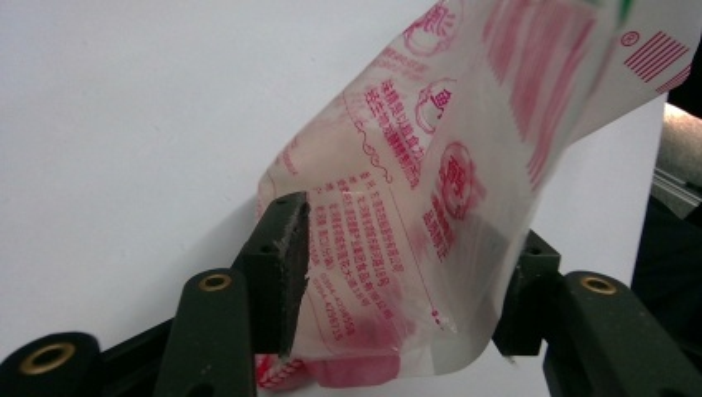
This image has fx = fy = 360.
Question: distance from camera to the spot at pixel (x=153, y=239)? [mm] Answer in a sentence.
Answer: Looking through the camera, the spot at pixel (x=153, y=239) is about 190 millimetres away.

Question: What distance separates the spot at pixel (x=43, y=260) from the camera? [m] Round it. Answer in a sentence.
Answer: The distance between the lens and the spot at pixel (x=43, y=260) is 0.18 metres.

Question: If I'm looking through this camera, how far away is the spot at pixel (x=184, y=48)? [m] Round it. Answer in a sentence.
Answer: From where the picture was taken, the spot at pixel (x=184, y=48) is about 0.28 metres away.

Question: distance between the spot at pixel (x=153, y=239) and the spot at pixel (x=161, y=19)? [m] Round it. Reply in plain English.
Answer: Straight-line distance, the spot at pixel (x=153, y=239) to the spot at pixel (x=161, y=19): 0.21 metres.

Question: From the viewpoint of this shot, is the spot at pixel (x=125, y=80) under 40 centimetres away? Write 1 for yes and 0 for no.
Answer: 1

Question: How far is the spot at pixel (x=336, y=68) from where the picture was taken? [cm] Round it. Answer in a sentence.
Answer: Measured from the camera, the spot at pixel (x=336, y=68) is 29 centimetres away.

